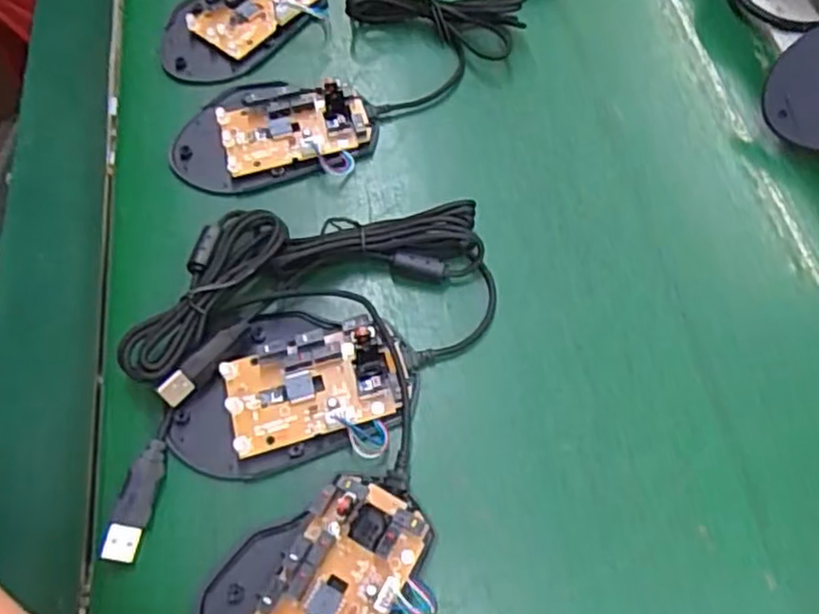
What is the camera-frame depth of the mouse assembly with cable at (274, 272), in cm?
33.3
